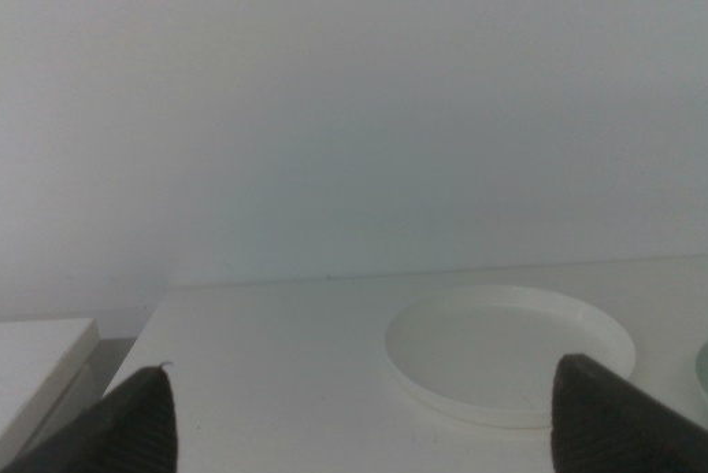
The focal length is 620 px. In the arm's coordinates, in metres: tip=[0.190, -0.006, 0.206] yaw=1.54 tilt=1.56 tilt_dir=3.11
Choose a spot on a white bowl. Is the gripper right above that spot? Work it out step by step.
White bowl: pixel (507, 353)
Going straight down, the gripper lands: below the image
Gap right in the image ≈ 0.114 m
Gap up in the image ≈ 0.318 m
Image right, in the arm's axes = (cos(yaw), sin(yaw)) = (cos(1.54), sin(1.54)) = (0.031, 1.000)
Image up, in the arm's axes = (-sin(yaw), cos(yaw)) = (-1.000, 0.031)
Move = gap right × image right + gap up × image up = 0.114 × (0.031, 1.000) + 0.318 × (-1.000, 0.031) = (-0.314, 0.124) m
New position = tip + move = (0.190, -0.006) + (-0.314, 0.124) = (-0.124, 0.118) m
Distance to move = √((-0.314)² + 0.124²) = 0.338 m
Lined up (within 0.02 m)? 0.338 ≥ 0.02, so no
